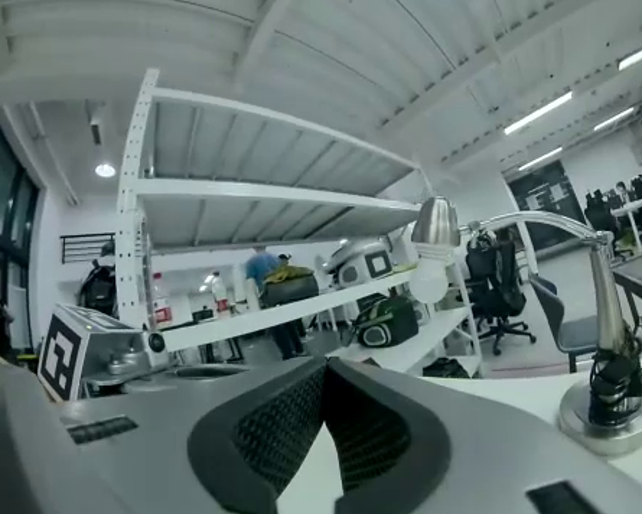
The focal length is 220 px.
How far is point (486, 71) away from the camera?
57.82 inches

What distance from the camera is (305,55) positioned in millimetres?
1429

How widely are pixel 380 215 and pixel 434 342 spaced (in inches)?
32.90

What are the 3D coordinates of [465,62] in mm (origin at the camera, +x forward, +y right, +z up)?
(1549, 1536, 2075)

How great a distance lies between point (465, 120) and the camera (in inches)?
103.05

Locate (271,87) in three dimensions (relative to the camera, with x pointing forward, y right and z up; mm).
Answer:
(1678, -473, 1569)

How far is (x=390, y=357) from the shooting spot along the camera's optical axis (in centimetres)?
103.6

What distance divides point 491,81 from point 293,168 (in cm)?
288.8

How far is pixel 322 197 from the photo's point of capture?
88.9cm

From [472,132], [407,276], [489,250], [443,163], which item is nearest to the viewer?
[407,276]

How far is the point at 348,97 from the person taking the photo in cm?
199.9

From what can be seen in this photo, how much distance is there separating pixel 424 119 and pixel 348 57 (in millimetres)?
1590

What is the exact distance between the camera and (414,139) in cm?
296.3

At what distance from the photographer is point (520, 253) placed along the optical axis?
12.489 feet

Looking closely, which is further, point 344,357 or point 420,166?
point 420,166

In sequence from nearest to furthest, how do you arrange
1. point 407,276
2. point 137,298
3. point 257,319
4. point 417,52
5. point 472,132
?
point 137,298
point 257,319
point 407,276
point 417,52
point 472,132

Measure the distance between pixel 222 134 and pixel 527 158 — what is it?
19.230 feet

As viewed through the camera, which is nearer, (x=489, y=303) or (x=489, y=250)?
(x=489, y=303)

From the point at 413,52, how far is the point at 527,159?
13.716ft

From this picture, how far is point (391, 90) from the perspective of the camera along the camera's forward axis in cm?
197.1

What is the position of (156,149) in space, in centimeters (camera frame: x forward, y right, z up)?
(84.4, -80.1, 50.7)

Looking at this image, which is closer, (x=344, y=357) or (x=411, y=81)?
(x=344, y=357)

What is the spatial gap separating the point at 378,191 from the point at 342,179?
21.98 inches
